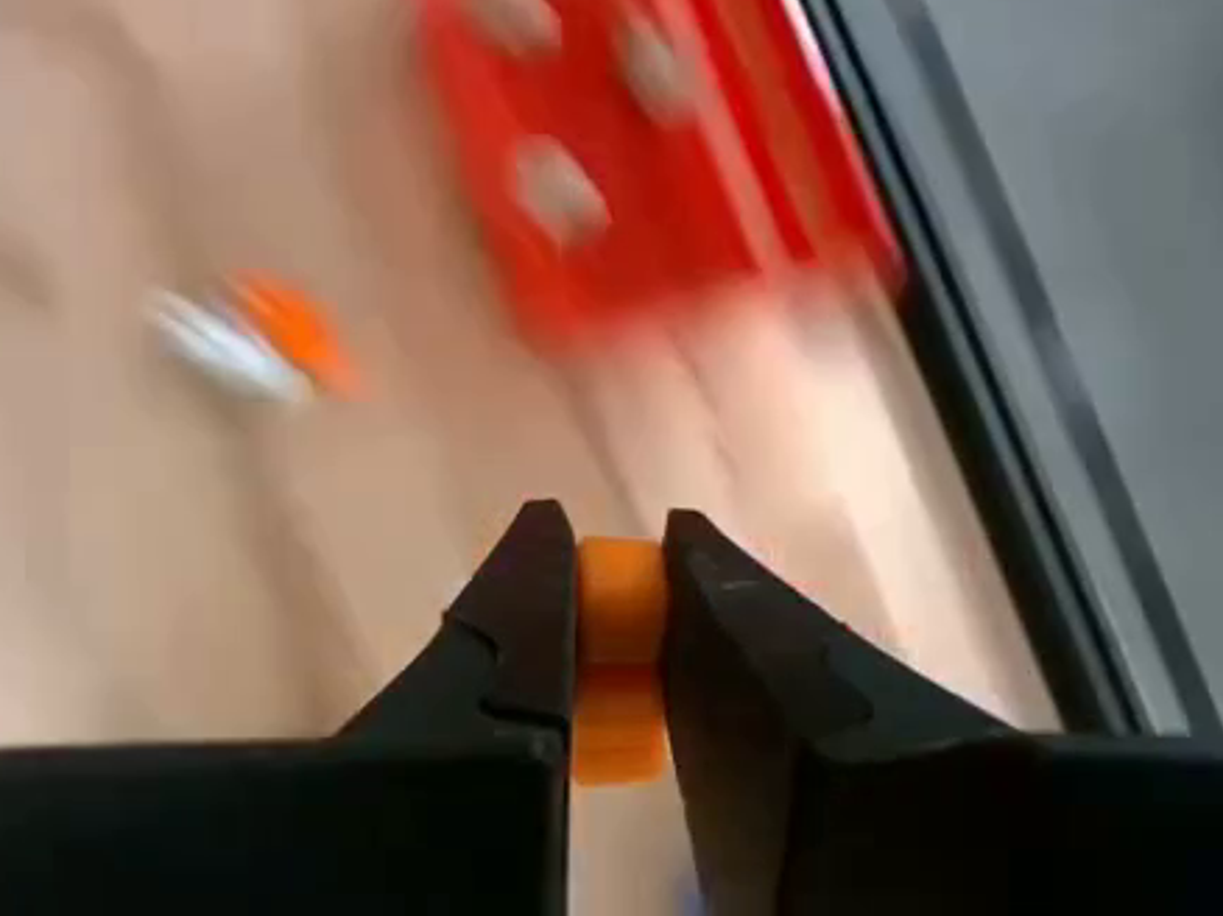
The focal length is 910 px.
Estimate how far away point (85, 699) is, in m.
0.222
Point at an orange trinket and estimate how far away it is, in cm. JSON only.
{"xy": [621, 604], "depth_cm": 9.3}
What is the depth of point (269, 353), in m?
0.247
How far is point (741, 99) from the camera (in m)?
0.302
